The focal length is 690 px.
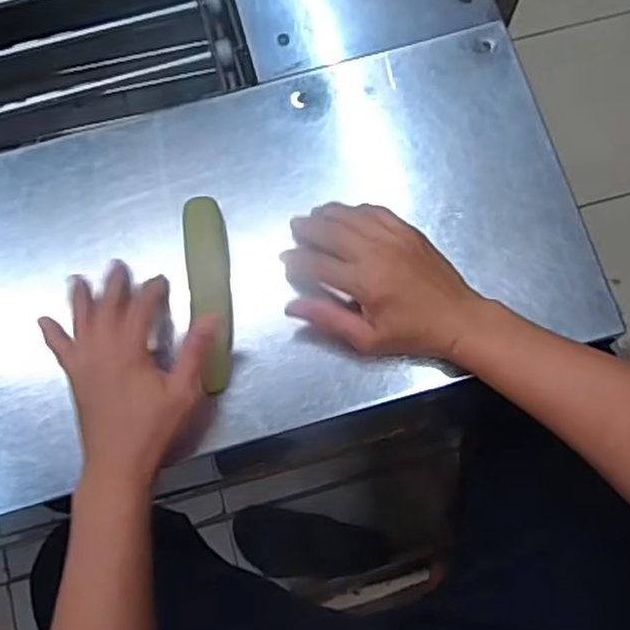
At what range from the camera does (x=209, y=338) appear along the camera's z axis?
0.507 m

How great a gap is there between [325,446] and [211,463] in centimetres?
20.6

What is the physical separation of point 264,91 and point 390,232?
19.0 centimetres

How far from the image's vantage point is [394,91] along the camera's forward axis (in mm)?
603

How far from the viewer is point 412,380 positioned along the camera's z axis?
0.544m

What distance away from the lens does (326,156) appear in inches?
23.50

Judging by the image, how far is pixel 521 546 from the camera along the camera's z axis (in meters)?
0.623

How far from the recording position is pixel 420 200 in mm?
589

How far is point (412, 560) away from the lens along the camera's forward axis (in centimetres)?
99.1

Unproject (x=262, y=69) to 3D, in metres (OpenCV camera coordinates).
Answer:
(-0.047, -0.218, 0.621)

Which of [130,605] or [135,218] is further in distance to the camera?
[135,218]

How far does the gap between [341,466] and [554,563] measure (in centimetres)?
67.5

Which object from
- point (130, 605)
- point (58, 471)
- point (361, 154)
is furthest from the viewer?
point (361, 154)

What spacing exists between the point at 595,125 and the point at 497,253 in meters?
1.242

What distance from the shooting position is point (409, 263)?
0.513 m

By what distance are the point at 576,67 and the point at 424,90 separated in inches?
47.32

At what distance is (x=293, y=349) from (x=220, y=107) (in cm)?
22.6

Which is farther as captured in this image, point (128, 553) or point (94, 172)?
point (94, 172)

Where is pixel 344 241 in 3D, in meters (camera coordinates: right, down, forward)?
(0.022, -0.055, 0.515)

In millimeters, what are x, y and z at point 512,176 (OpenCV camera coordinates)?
(167, -117, 582)

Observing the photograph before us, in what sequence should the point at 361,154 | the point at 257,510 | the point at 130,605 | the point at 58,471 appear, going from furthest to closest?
the point at 257,510
the point at 361,154
the point at 58,471
the point at 130,605

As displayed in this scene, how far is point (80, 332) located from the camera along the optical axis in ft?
1.733

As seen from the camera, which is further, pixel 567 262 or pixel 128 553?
pixel 567 262
